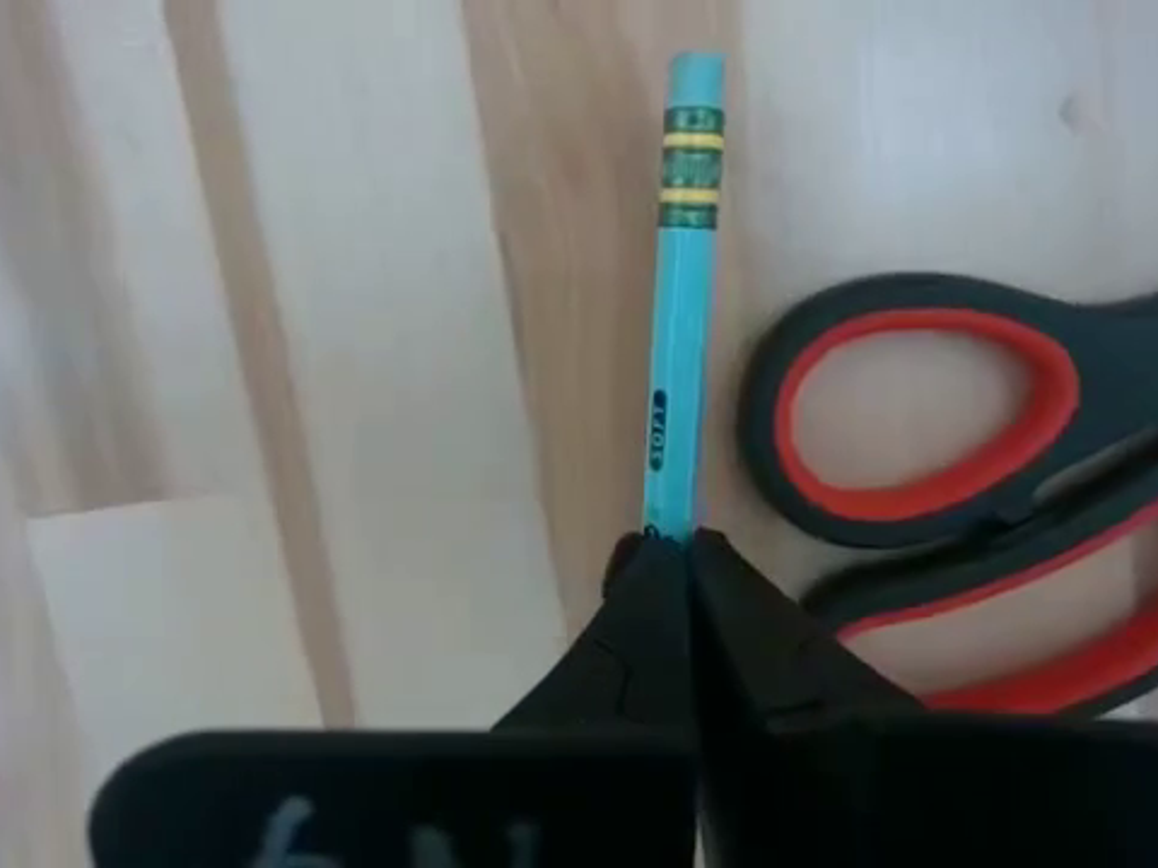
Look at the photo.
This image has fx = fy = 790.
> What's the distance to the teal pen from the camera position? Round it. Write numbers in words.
ten centimetres
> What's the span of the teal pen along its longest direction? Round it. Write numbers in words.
six centimetres
